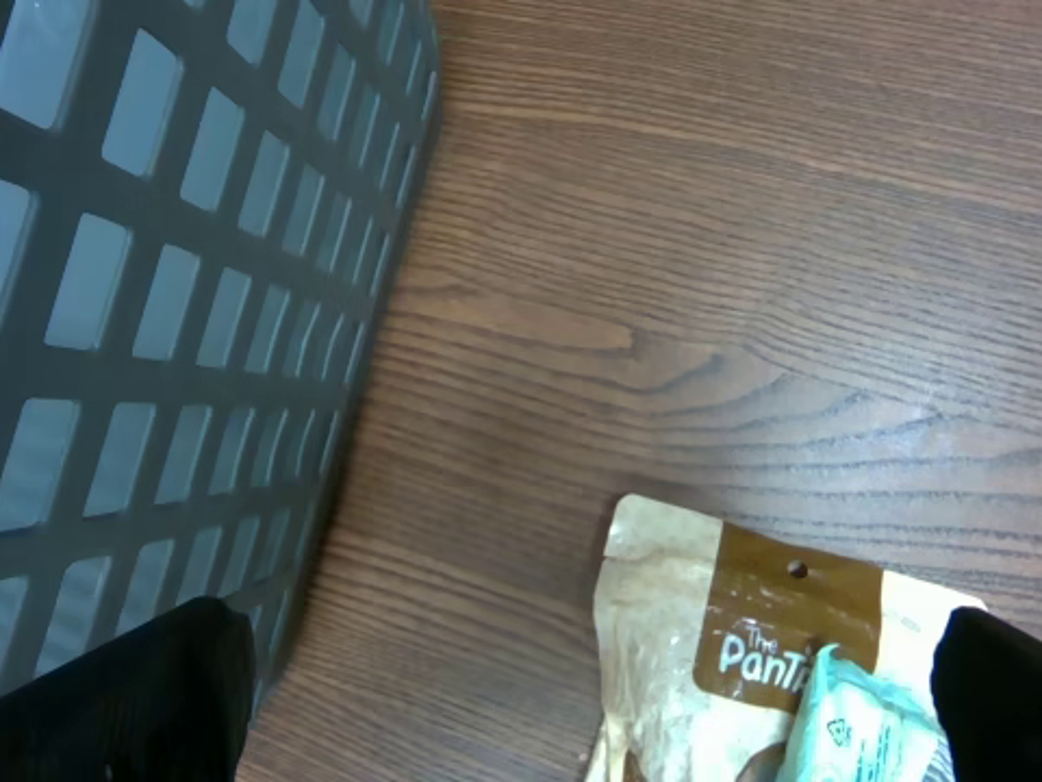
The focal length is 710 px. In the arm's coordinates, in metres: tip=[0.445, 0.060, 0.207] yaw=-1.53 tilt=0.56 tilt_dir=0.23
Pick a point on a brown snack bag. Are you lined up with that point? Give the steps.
Brown snack bag: at (723, 604)
Going straight down, the gripper lands at: (636, 520)
Error right in the picture ≈ 0.035 m
Error up in the picture ≈ -0.030 m
Picture right, in the arm's axes = (cos(yaw), sin(yaw)) = (cos(-1.53), sin(-1.53)) = (0.041, -0.999)
Picture up, in the arm's axes = (-sin(yaw), cos(yaw)) = (0.999, 0.041)
Move = error right × picture right + error up × picture up = 0.035 × (0.041, -0.999) + (-0.030) × (0.999, 0.041) = (-0.029, -0.036) m
Target = tip + move = (0.445, 0.060) + (-0.029, -0.036) = (0.416, 0.024) m
Length of the move = √((-0.029)² + (-0.036)²) = 0.046 m
Lined up (within 0.02 m)? 0.046 ≥ 0.02, so no
